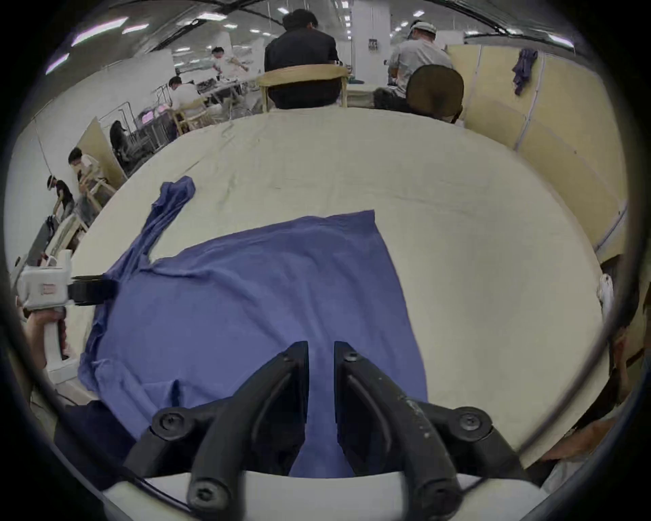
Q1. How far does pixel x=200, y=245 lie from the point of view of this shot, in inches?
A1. Looking through the camera, pixel x=200, y=245 is about 9.7 in away.

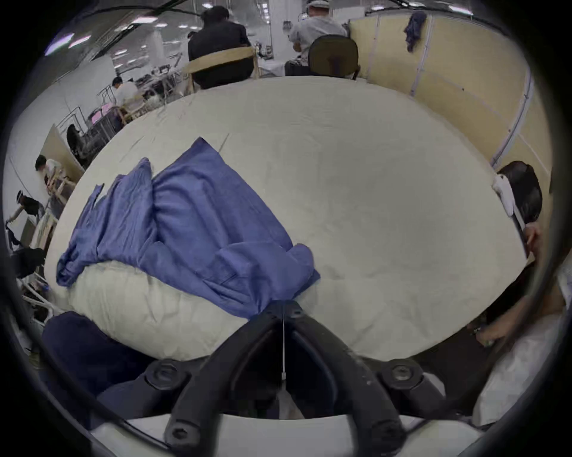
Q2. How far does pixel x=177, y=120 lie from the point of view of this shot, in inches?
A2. Looking through the camera, pixel x=177, y=120 is about 17.2 in away.

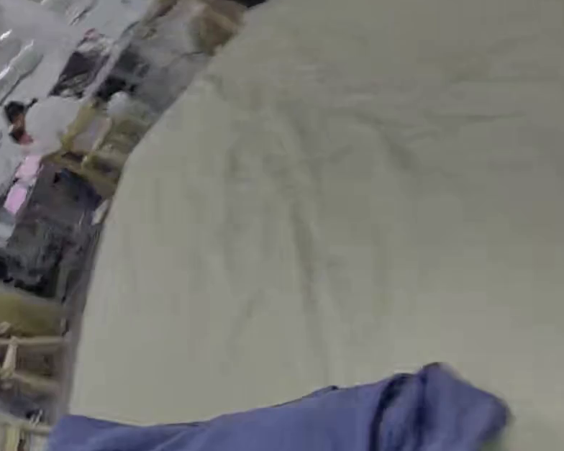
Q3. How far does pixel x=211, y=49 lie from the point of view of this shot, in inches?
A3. Looking through the camera, pixel x=211, y=49 is about 77.1 in away.

